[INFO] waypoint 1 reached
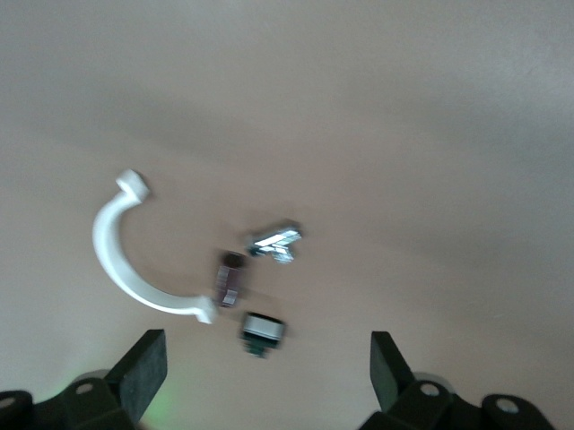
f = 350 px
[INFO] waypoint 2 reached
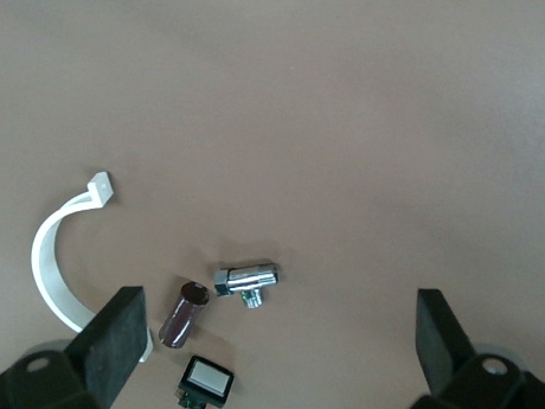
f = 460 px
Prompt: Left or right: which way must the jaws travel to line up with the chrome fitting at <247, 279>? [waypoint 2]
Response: left

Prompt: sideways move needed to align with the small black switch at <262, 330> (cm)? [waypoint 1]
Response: left by 2.4

